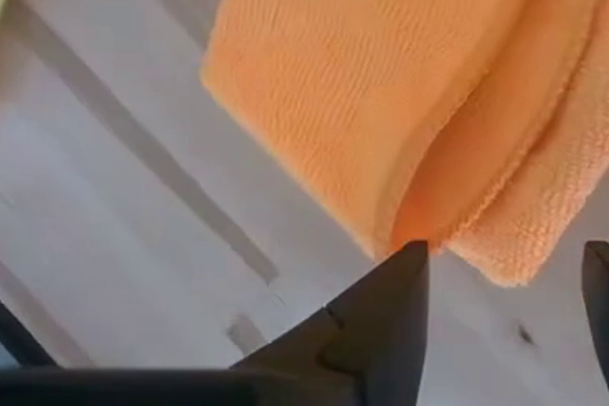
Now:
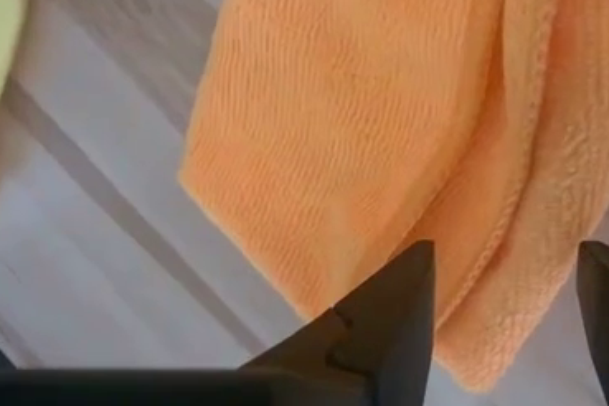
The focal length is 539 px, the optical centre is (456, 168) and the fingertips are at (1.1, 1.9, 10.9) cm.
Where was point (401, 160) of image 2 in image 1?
[447, 47]
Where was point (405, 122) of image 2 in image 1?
[449, 10]
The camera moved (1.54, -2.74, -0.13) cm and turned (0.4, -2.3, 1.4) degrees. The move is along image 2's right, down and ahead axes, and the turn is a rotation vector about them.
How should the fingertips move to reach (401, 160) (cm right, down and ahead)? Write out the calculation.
Same point in image 1: (447, 47)
Lens distortion: small
Corrected for the turn = (447, 47) rotated by (-0.4, 2.3, -1.4) degrees = (466, 51)
Shift in y = 51 - 160 = -109 px
Pixels from centre = 51 - 168 = -117 px
Depth = (focal length · move down - pixels from centre · move ahead) / shift = (539 · (-2.74) - (-117) · (-0.13)) / (-109) = (-1476.86 - 15.21) / (-109) = -1492.07 / (-109) = 13.7 cm
Right of the camera = (x - centre x) · depth / focal length = (401 - 456) · 13.7 / 539 = -1.4 cm
Down from the camera = (y - centre y) · depth / focal length = (160 - 168) · 13.7 / 539 = -0.2 cm
From the fingertips = (right, down, depth) - fingertips = (-1.4, -0.2, 13.7) - (1.1, 1.9, 10.9) = (-2.5, -2.1, 2.8) cm
Is that point where the fingertips would close? no
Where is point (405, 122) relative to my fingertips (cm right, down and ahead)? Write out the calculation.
Same point in image 1: (449, 10)
Lens distortion: small
Corrected for the turn = (449, 10) rotated by (-0.4, 2.3, -1.4) degrees = (467, 14)
Shift in y = 14 - 122 = -108 px
Pixels from centre = 14 - 168 = -154 px
Depth = (focal length · move down - pixels from centre · move ahead) / shift = (539 · (-2.74) - (-154) · (-0.13)) / (-108) = (-1476.86 - 20.02) / (-108) = -1496.88 / (-108) = 13.9 cm
Right of the camera = (x - centre x) · depth / focal length = (405 - 456) · 13.9 / 539 = -1.3 cm
Down from the camera = (y - centre y) · depth / focal length = (122 - 168) · 13.9 / 539 = -1.2 cm
From the fingertips = (right, down, depth) - fingertips = (-1.3, -1.2, 13.9) - (1.1, 1.9, 10.9) = (-2.4, -3.1, 3.0) cm
Is that point where the fingertips would close? no
